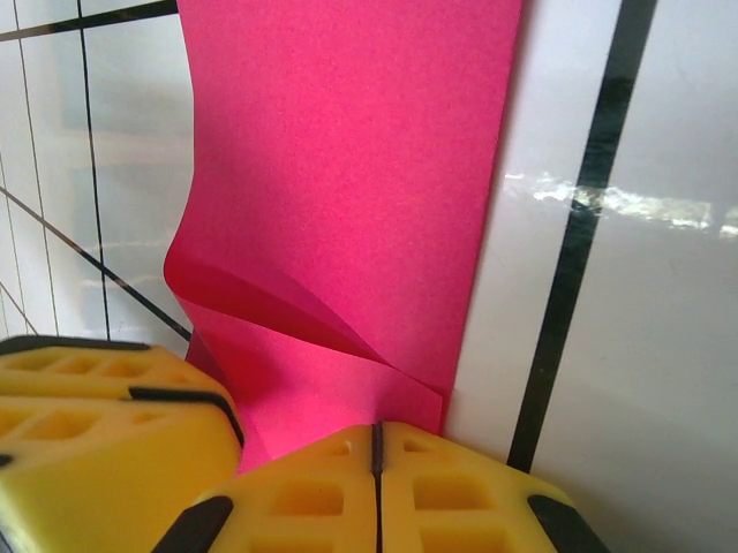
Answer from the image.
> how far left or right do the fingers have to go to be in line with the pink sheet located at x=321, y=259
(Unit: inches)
About 0.5 inches left.
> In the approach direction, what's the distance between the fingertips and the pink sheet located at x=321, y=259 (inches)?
0.9 inches ahead.
